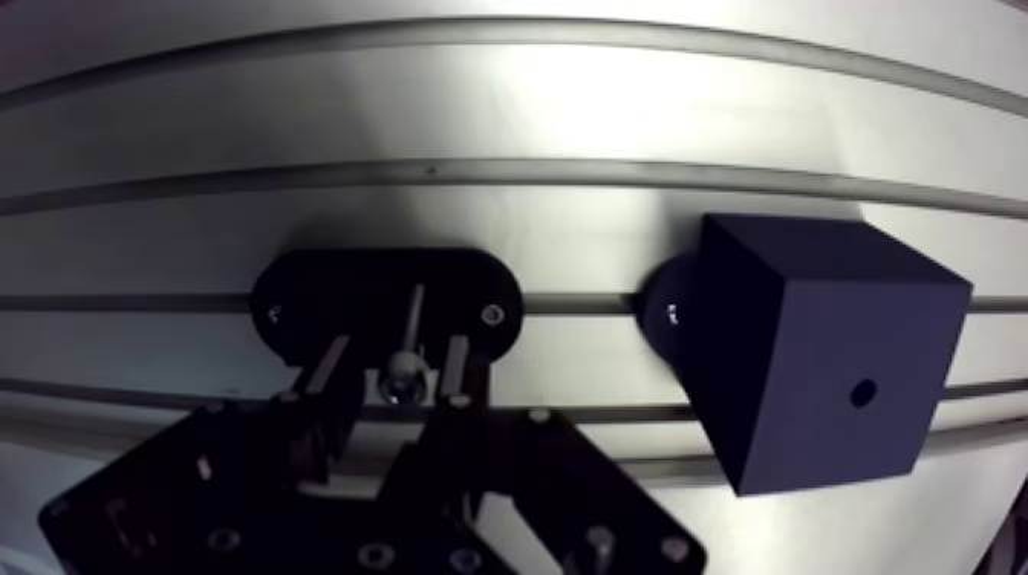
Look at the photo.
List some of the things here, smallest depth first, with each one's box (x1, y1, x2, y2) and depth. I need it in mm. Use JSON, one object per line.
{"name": "dark blue box", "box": [678, 216, 971, 494], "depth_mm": 151}
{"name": "metal peg", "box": [378, 284, 428, 405], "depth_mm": 170}
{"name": "black oval base plate", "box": [251, 248, 525, 365], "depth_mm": 208}

